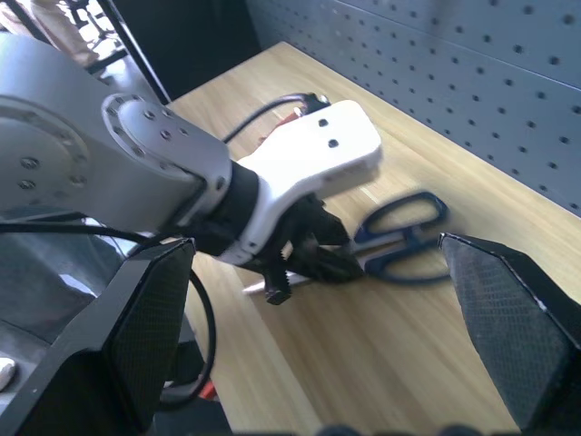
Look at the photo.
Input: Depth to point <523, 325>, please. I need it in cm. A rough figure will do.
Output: 7 centimeters
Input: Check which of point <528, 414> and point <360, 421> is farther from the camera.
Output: Point <360, 421>
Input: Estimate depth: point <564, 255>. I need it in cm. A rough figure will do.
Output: 25 centimeters
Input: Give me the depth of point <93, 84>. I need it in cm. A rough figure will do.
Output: 16 centimeters
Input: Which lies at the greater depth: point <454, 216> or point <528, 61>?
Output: Point <454, 216>
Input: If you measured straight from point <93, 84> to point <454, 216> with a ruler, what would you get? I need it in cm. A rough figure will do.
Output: 26 centimeters
